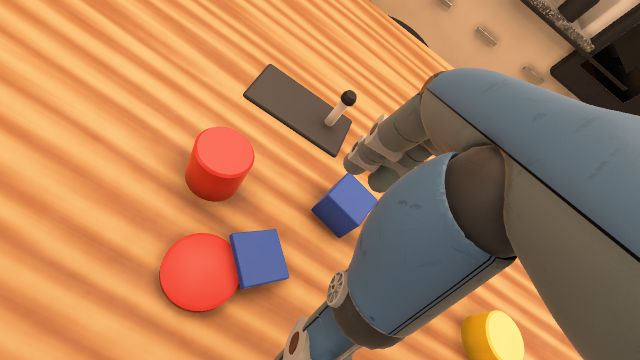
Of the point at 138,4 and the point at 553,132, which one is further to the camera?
the point at 138,4

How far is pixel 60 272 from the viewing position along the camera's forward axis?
0.33 meters

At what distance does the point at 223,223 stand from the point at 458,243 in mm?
356

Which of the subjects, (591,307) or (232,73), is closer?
(591,307)

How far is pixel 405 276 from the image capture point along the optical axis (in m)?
0.12

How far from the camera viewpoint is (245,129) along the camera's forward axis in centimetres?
50.5

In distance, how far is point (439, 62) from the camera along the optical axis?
0.91 meters

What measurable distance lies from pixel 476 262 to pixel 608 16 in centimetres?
246.3

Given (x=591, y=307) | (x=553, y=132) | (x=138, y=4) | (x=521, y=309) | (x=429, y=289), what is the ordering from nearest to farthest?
(x=591, y=307) → (x=553, y=132) → (x=429, y=289) → (x=138, y=4) → (x=521, y=309)

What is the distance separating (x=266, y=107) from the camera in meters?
0.54

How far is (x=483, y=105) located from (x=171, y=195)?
0.37 meters

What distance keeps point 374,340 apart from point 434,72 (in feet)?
2.77

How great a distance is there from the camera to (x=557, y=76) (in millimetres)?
2068

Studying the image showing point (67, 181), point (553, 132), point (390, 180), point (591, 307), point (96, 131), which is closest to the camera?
point (591, 307)

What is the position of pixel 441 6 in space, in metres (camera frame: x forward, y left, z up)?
(2.069, -0.740, 1.057)

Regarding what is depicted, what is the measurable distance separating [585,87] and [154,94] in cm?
247.2

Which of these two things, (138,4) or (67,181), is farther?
(138,4)

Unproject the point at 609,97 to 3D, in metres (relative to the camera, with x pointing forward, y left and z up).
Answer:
(2.054, -1.751, 0.499)

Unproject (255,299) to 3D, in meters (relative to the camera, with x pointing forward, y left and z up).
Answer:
(0.398, 0.076, -0.140)

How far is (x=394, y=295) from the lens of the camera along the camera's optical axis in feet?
0.42

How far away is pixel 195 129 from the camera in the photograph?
0.47 m

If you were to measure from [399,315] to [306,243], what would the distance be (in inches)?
13.32

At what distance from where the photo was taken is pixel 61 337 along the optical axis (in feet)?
1.00
